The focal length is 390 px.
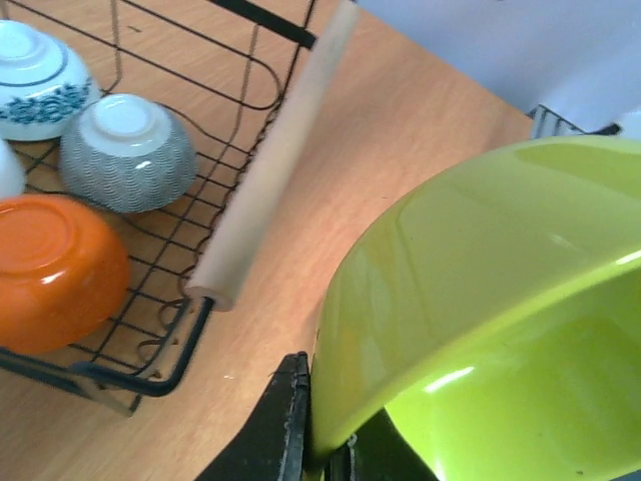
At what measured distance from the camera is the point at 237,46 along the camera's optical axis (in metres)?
0.543

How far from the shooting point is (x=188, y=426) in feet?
0.932

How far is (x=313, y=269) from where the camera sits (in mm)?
388

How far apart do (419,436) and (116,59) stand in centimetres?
50.6

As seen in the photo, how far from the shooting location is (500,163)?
0.066 metres

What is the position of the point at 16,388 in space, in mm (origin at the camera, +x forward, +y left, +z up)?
(266, 206, -103)

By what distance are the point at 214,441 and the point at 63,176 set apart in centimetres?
25.1

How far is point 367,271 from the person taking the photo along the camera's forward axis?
0.070 metres

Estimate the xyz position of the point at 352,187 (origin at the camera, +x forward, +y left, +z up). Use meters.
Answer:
(0.462, -0.041, 0.058)

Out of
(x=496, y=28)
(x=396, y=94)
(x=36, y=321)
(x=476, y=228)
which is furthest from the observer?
(x=496, y=28)

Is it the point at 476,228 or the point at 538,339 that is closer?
the point at 476,228

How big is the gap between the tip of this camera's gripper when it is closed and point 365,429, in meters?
0.038

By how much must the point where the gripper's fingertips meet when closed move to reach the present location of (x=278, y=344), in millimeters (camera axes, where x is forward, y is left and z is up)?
(242, 34, -58)

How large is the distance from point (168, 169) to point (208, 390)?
0.605 ft

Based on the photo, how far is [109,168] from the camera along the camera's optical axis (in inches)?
12.27

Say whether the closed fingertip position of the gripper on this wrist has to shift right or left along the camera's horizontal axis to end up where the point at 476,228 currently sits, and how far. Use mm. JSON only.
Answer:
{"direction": "right", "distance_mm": 22}

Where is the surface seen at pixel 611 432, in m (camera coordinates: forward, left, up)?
(0.115, -0.087, -0.058)

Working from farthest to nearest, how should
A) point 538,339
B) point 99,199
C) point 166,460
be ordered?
point 99,199 → point 166,460 → point 538,339

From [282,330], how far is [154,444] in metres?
0.128

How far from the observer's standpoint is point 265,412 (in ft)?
0.209

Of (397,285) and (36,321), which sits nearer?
(397,285)

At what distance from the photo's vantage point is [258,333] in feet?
1.106

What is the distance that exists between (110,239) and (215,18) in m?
0.426

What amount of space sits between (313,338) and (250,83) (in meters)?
0.339

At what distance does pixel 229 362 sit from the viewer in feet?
1.039

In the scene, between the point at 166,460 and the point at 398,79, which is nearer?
the point at 166,460

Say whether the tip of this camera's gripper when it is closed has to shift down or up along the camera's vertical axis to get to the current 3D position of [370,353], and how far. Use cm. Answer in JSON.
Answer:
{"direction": "up", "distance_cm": 1.7}
